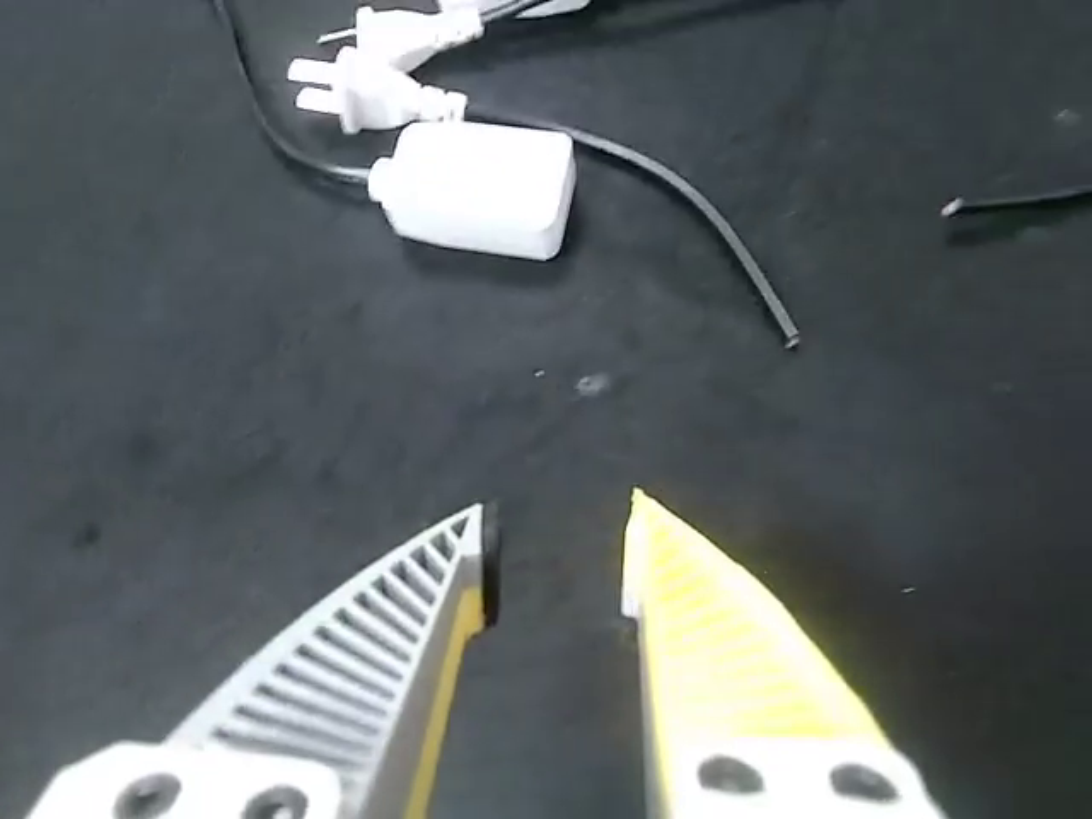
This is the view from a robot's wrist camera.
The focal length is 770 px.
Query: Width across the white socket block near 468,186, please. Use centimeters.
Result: Somewhere near 3.4 cm.
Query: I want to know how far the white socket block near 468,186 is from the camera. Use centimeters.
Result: 20.7 cm, roughly.
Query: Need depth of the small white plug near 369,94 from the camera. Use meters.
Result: 0.234 m, roughly.
